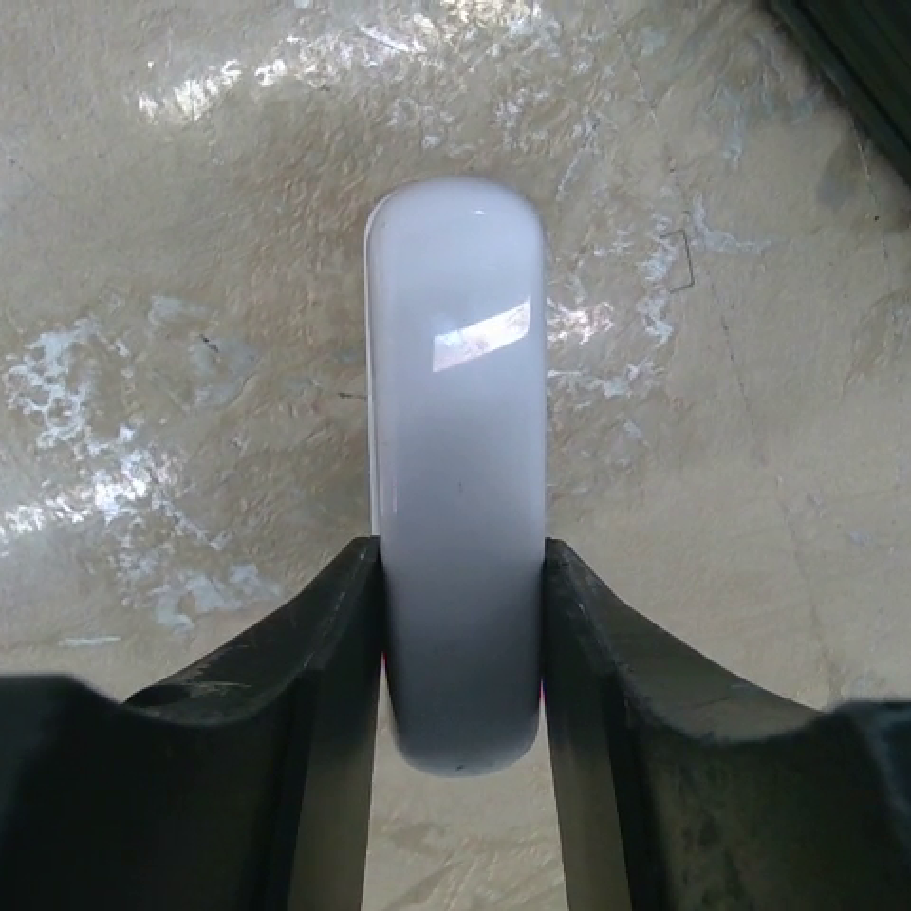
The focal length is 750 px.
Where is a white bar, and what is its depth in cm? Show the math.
Pixel: (456, 361)
Edges: (454, 179), (460, 773)
Apparent size = sqrt((460 - 454)**2 + (773 - 179)**2) = 594 px
True size ~ 9.8 cm
Distance from the camera = focal length * true size / apparent size = 750 * 9.8 / 594 = 12.4 cm
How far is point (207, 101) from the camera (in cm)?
13.5
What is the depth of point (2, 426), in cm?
14.9
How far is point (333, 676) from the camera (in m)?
0.088
